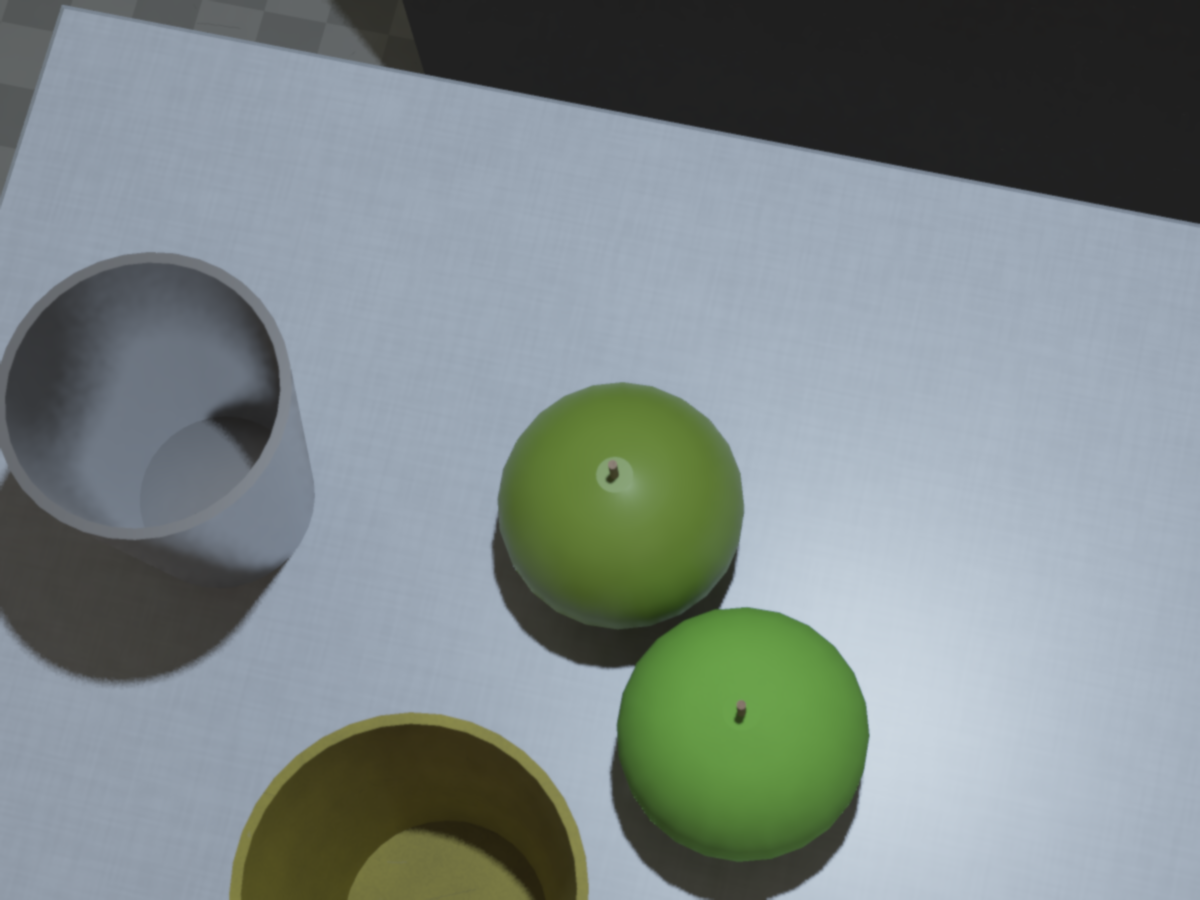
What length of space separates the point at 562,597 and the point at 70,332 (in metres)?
0.152

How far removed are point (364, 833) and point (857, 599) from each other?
0.515 feet

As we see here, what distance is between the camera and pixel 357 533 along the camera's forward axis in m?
0.760

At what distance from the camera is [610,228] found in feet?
2.566

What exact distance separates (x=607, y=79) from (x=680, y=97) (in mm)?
39

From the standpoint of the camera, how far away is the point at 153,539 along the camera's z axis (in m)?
0.657

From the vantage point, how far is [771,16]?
122.7cm

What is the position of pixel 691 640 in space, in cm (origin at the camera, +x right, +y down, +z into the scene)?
(2.5, 5.1, 68.8)

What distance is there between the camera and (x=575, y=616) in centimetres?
71.5

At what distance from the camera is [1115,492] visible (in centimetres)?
74.9

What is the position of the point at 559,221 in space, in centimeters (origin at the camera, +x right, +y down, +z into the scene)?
(-1.2, -7.0, 78.4)

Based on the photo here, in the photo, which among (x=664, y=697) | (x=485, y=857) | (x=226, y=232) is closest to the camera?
(x=664, y=697)

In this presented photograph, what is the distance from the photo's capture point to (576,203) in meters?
0.785

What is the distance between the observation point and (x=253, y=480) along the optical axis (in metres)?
0.657

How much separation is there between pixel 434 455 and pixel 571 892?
0.161 m

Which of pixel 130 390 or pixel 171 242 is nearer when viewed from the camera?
pixel 130 390

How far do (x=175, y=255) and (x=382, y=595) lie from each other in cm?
13.1

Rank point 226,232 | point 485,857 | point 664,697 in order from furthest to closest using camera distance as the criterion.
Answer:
point 226,232
point 485,857
point 664,697

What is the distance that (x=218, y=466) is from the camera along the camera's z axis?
0.764 m

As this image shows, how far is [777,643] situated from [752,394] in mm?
106

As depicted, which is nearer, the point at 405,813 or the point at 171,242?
the point at 405,813

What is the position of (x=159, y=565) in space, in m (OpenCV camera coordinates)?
(-0.122, 0.032, 0.712)
